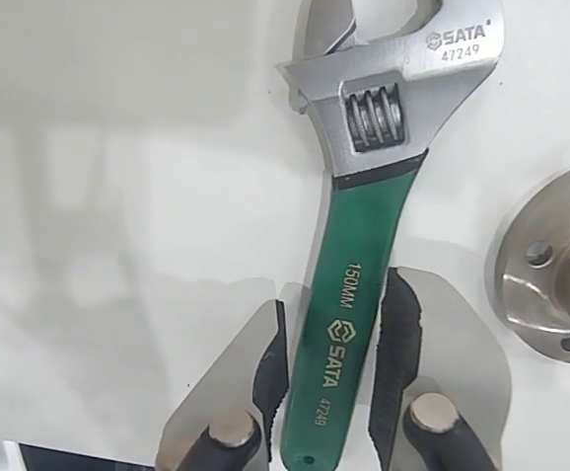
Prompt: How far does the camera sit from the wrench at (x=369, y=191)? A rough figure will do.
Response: 114 millimetres.

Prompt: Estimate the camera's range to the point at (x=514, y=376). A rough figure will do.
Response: 132 millimetres.

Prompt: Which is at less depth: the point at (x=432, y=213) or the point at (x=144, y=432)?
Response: The point at (x=432, y=213).

